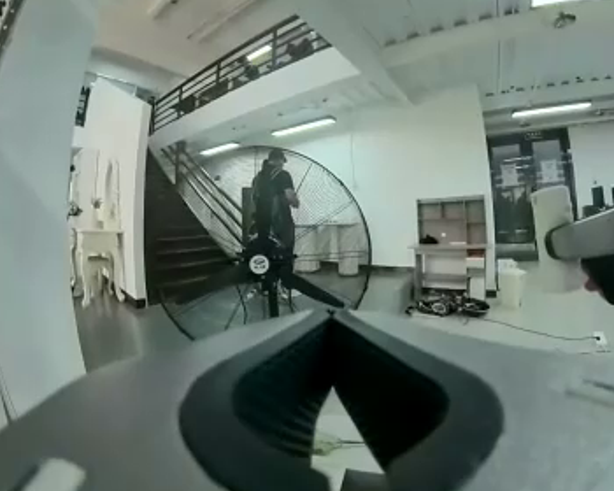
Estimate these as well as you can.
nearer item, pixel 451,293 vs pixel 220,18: pixel 451,293
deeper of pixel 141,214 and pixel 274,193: pixel 141,214
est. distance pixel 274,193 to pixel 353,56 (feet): 6
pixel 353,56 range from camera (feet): 6
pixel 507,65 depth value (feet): 7
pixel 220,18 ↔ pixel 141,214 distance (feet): 17
